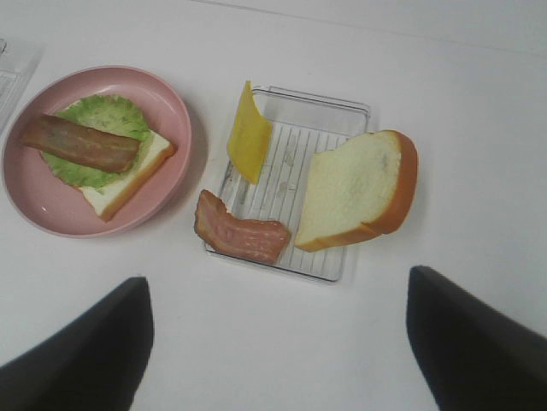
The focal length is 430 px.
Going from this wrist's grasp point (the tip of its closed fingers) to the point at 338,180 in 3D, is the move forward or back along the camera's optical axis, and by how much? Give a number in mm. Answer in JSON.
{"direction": "forward", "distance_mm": 284}

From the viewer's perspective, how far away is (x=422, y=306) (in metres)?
0.111

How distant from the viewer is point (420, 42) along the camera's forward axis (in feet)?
1.773

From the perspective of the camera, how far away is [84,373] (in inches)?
3.21

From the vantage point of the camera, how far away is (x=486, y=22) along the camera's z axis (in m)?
0.549

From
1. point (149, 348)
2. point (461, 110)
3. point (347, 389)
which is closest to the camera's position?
point (149, 348)

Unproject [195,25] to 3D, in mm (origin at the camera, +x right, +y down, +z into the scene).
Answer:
(-102, -215, 562)

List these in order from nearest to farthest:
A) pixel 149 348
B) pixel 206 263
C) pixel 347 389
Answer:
pixel 149 348 < pixel 347 389 < pixel 206 263

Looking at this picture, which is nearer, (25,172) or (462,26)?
(25,172)

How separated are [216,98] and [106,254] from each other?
0.219 m

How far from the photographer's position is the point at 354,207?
0.367m

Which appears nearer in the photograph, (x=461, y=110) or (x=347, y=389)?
(x=347, y=389)

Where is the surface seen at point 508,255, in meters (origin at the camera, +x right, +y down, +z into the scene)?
(0.235, 0.066, 0.432)

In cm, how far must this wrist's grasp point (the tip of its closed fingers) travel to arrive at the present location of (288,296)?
31.3

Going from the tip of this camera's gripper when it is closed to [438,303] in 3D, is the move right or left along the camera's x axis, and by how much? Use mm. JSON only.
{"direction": "right", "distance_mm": 39}

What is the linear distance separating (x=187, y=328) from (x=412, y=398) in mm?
216

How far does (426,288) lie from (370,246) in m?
0.340

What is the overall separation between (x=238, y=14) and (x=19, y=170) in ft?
1.074

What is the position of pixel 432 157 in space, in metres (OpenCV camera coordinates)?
(0.176, -0.036, 0.478)

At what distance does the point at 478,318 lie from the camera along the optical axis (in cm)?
8.8

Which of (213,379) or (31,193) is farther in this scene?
(31,193)

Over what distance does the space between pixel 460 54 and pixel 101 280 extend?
489mm

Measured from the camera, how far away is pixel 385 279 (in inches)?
16.81

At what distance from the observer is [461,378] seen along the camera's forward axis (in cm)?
9.3

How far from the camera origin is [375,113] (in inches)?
19.78

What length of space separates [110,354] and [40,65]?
555mm

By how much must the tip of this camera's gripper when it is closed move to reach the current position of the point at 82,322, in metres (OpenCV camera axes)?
(-0.041, -0.003, -0.029)
